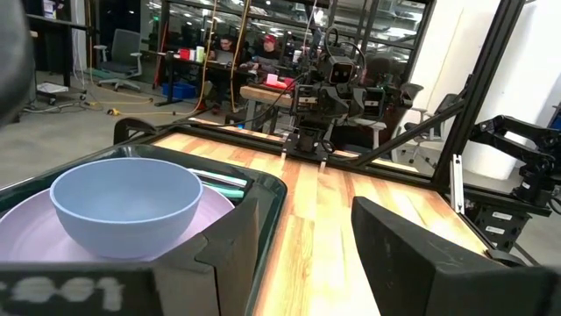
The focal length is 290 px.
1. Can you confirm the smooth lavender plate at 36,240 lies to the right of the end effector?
No
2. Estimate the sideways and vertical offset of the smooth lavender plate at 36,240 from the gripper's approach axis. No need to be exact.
28 cm to the left / 13 cm down
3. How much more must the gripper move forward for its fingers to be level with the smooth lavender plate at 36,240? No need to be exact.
16 cm
